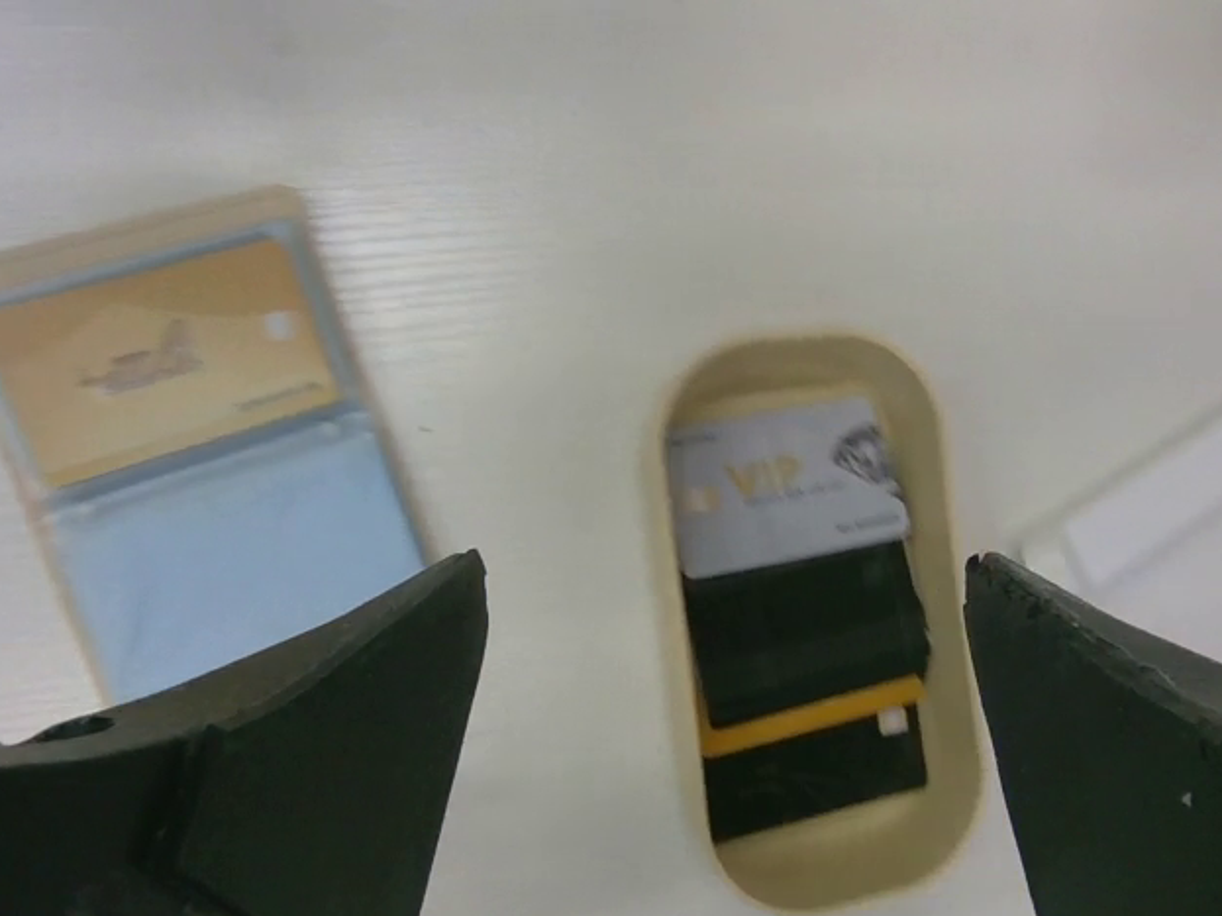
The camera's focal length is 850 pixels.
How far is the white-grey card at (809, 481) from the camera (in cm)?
31.9
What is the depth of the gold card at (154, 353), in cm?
25.7
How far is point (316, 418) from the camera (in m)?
0.270
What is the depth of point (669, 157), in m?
0.315
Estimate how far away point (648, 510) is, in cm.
30.5
